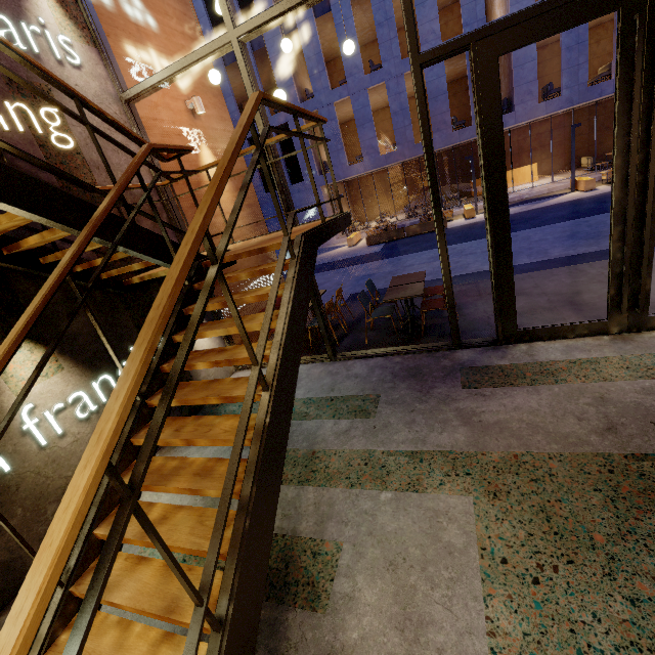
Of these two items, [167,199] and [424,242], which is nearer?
[167,199]

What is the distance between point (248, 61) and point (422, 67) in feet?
7.05

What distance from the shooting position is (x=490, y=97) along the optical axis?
354 centimetres

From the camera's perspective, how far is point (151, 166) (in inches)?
133

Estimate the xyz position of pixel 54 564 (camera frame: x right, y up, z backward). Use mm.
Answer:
(-808, -702, -970)

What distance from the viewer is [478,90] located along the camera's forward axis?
3520 millimetres

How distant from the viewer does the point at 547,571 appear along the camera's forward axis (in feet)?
6.90

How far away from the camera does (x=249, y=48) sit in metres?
18.8

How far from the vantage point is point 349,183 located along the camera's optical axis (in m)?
26.9

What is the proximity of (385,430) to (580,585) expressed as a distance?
1968 mm

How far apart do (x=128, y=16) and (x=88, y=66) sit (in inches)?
58.7

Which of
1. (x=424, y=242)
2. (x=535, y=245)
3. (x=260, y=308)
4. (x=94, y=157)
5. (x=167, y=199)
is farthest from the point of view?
(x=424, y=242)

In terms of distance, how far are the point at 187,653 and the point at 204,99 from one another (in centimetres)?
800

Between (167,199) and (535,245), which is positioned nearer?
(167,199)

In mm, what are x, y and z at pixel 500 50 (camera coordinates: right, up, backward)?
(1778, 2838, -3357)

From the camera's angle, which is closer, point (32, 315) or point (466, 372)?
point (32, 315)

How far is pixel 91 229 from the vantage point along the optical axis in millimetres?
2398

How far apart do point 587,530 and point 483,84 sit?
13.8 ft

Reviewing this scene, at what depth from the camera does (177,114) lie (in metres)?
5.75

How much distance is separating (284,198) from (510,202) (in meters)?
18.0

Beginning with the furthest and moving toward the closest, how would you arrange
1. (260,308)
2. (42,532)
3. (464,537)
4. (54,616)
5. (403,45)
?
1. (403,45)
2. (260,308)
3. (42,532)
4. (464,537)
5. (54,616)

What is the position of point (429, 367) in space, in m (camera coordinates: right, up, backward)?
(1.43, -0.57, -4.61)

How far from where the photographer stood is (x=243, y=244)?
14.4ft
